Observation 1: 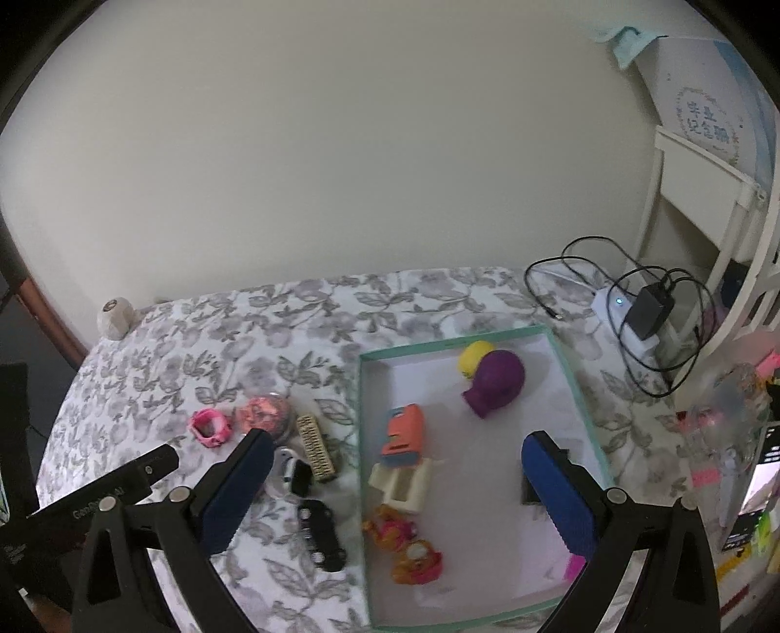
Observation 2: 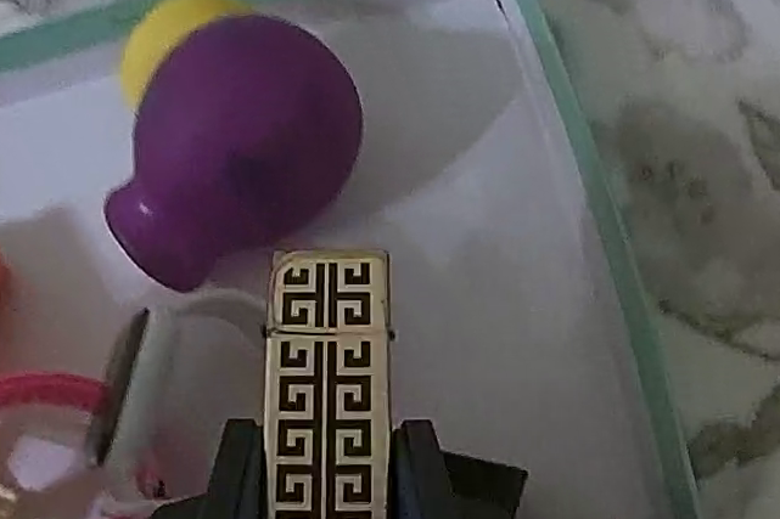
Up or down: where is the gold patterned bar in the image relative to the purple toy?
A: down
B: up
A
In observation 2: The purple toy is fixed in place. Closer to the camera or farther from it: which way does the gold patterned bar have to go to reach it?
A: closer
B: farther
B
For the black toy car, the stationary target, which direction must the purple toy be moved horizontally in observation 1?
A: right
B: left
B
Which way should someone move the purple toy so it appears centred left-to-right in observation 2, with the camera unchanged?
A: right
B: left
A
